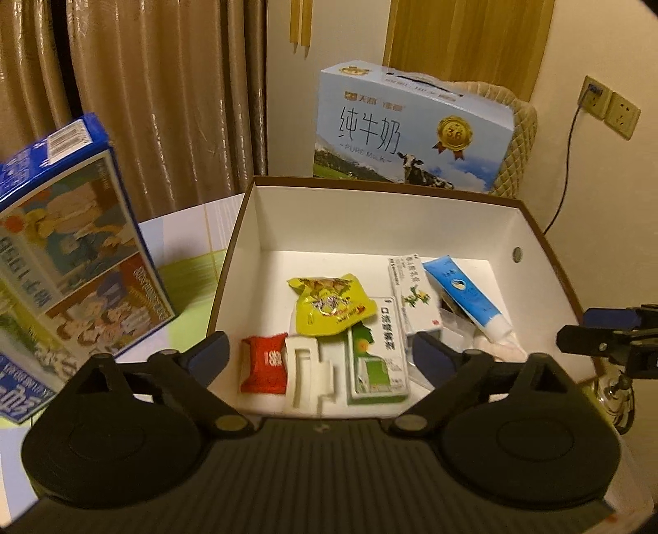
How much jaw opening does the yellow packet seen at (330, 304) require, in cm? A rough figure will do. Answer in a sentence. To grasp the yellow packet seen at (330, 304), the gripper must open about 8 cm.
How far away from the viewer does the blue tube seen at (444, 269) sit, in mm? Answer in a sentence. The distance between the lens and the blue tube seen at (444, 269) is 366 mm.
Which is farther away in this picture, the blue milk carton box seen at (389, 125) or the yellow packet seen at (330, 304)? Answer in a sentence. Between the blue milk carton box seen at (389, 125) and the yellow packet seen at (330, 304), the more distant from the lens is the blue milk carton box.
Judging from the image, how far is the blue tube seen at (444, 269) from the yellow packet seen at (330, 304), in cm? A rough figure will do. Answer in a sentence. The estimated distance from the yellow packet seen at (330, 304) to the blue tube seen at (444, 269) is 16 cm.
